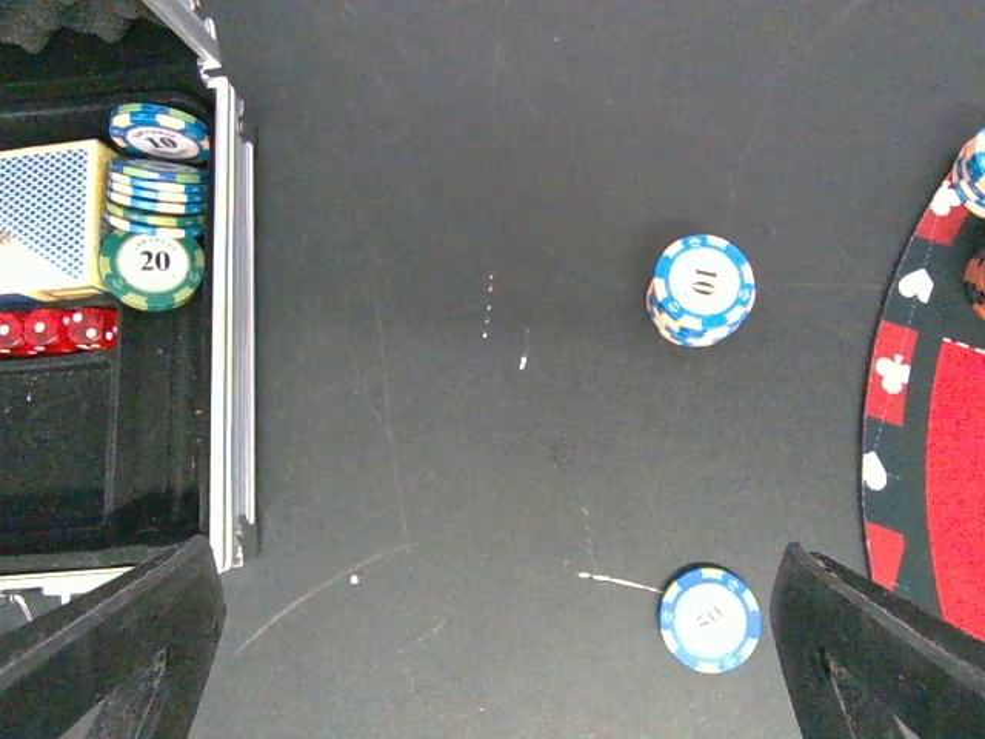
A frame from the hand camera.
To grasp the blue-and-cream poker chip at (710, 616), what opening width is needed?
39mm
Determine whether the blue chip at (702, 276) is narrower than 70mm. Answer yes or no.
yes
From the blue-and-cream poker chip at (710, 616), how far is the blue chip at (702, 276)?
136mm
